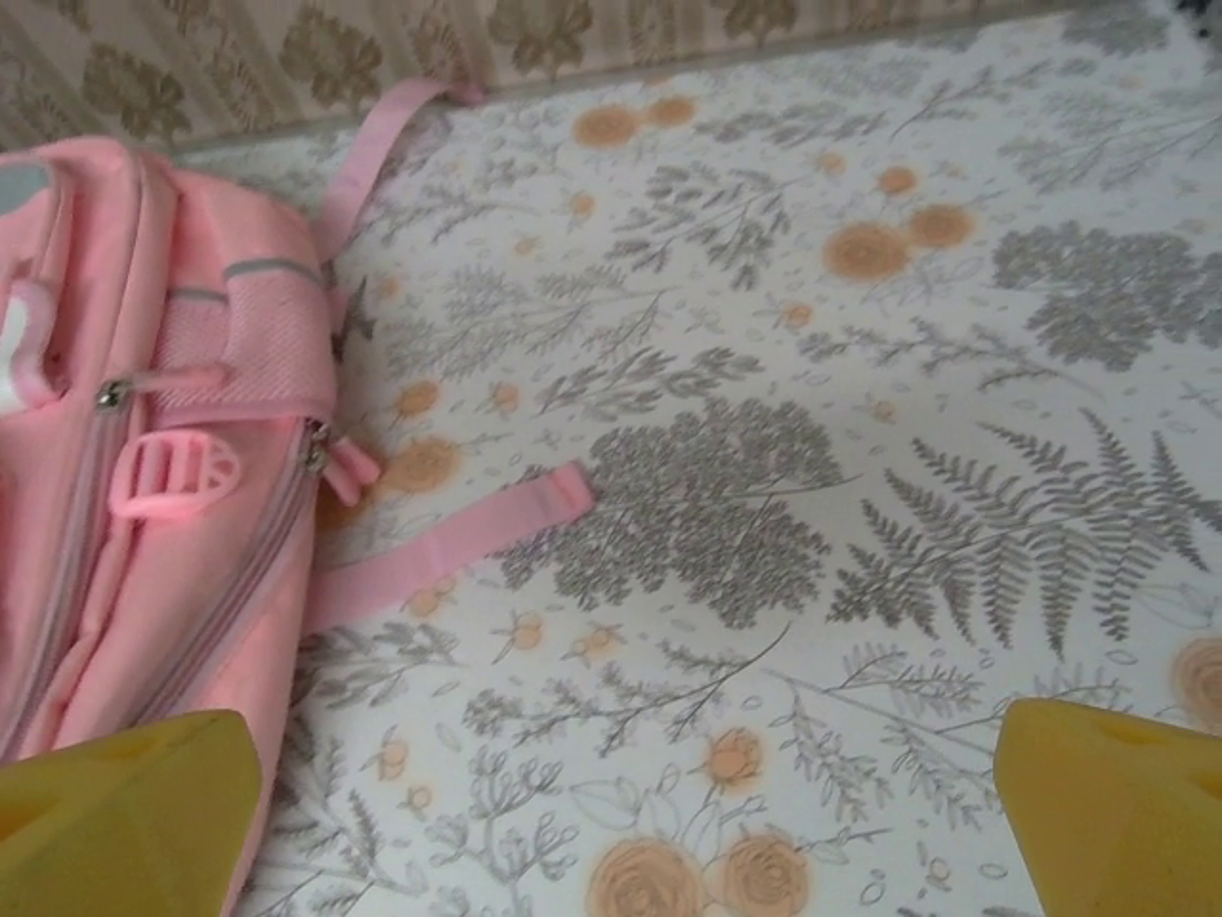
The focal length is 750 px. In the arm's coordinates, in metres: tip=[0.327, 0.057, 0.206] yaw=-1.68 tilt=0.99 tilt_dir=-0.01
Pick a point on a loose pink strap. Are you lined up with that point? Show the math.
Loose pink strap: pixel (442, 554)
Where the gripper would land if lowered straight down: (705, 848)
Error right in the picture: about -0.104 m
Error up in the picture: about 0.116 m
Picture right, in the arm's axes = (cos(yaw), sin(yaw)) = (cos(-1.68), sin(-1.68)) = (-0.109, -0.994)
Picture up, in the arm's axes = (-sin(yaw), cos(yaw)) = (0.994, -0.109)
Move = error right * picture right + error up * picture up = -0.104 * (-0.109, -0.994) + 0.116 * (0.994, -0.109) = (0.127, 0.091) m
Goal = tip + move = (0.327, 0.057) + (0.127, 0.091) = (0.454, 0.148) m
Distance to move = sqrt(0.127^2 + 0.091^2) = 0.156 m
Lined up (within 0.02 m)? 0.156 >= 0.02, so no
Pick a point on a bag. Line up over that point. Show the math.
Bag: pixel (134, 438)
Where the gripper would land if lowered straight down: (705, 848)
Error right in the picture: about -0.189 m
Error up in the picture: about 0.129 m
Picture right, in the arm's axes = (cos(yaw), sin(yaw)) = (cos(-1.68), sin(-1.68)) = (-0.109, -0.994)
Picture up, in the arm's axes = (-sin(yaw), cos(yaw)) = (0.994, -0.109)
Move = error right * picture right + error up * picture up = -0.189 * (-0.109, -0.994) + 0.129 * (0.994, -0.109) = (0.149, 0.174) m
Goal = tip + move = (0.327, 0.057) + (0.149, 0.174) = (0.476, 0.231) m
Distance to move = sqrt(0.149^2 + 0.174^2) = 0.229 m
Lined up before moving (within 0.02 m)? 0.229 >= 0.02, so no
